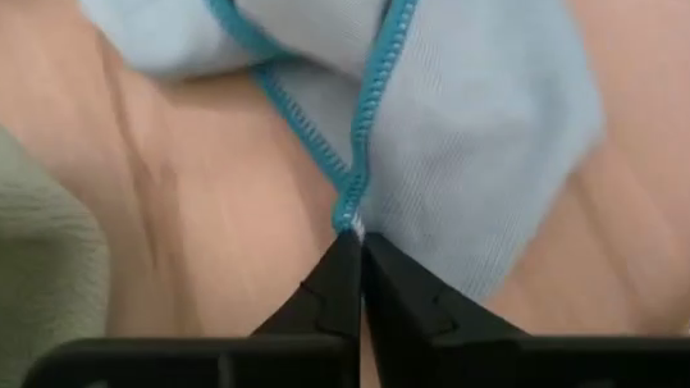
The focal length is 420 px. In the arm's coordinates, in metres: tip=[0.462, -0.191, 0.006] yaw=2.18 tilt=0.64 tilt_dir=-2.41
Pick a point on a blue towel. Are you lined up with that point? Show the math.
Blue towel: pixel (473, 114)
Where the gripper would land if lowered vertically: (361, 254)
Gap right in the image ≈ 0.029 m
Gap up in the image ≈ 0.032 m
Image right, in the arm's axes = (cos(yaw), sin(yaw)) = (cos(2.18), sin(2.18)) = (-0.572, 0.820)
Image up, in the arm's axes = (-sin(yaw), cos(yaw)) = (-0.820, -0.572)
Move = gap right × image right + gap up × image up = 0.029 × (-0.572, 0.820) + 0.032 × (-0.820, -0.572) = (-0.043, 0.005) m
Goal = tip + move = (0.462, -0.191) + (-0.043, 0.005) = (0.419, -0.186) m
Distance to move = √((-0.043)² + 0.005²) = 0.043 m
Lined up (within 0.02 m)? 0.043 ≥ 0.02, so no
